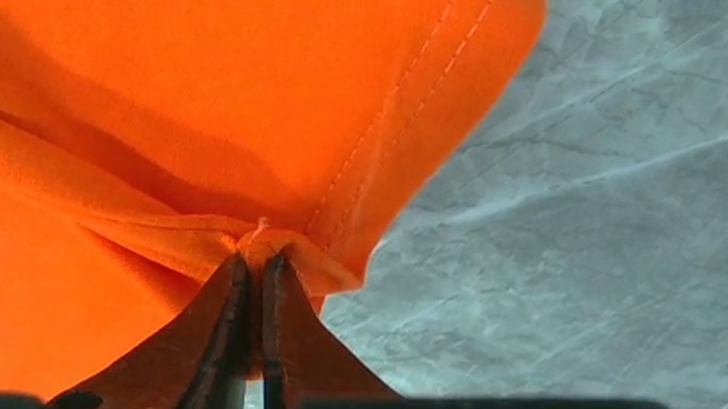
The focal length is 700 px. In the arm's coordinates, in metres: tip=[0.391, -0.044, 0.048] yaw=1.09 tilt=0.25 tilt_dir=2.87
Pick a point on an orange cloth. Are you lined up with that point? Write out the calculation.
Orange cloth: pixel (50, 38)
Spot straight below the gripper: (263, 218)
Gap right in the picture ≈ -0.046 m
Gap up in the picture ≈ 0.039 m
Picture right, in the arm's axes = (cos(yaw), sin(yaw)) = (cos(1.09), sin(1.09)) = (0.462, 0.887)
Picture up, in the arm's axes = (-sin(yaw), cos(yaw)) = (-0.887, 0.462)
Move = gap right × picture right + gap up × picture up = -0.046 × (0.462, 0.887) + 0.039 × (-0.887, 0.462) = (-0.056, -0.023) m
Target = tip + move = (0.391, -0.044) + (-0.056, -0.023) = (0.335, -0.067) m
Distance to move = √((-0.056)² + (-0.023)²) = 0.061 m
Lined up (within 0.02 m)? 0.061 ≥ 0.02, so no
